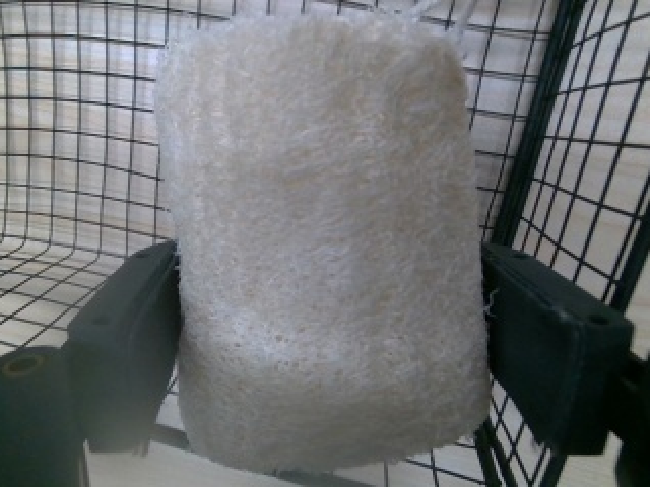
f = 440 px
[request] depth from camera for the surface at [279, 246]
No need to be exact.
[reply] About 3 inches
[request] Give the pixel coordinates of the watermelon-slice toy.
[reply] This image doesn't seem to have a watermelon-slice toy in it.
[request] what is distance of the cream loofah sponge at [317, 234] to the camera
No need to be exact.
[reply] About 3 inches
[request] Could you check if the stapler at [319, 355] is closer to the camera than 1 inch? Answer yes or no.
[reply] This photo doesn't show any stapler.
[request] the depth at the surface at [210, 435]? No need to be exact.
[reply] About 3 inches
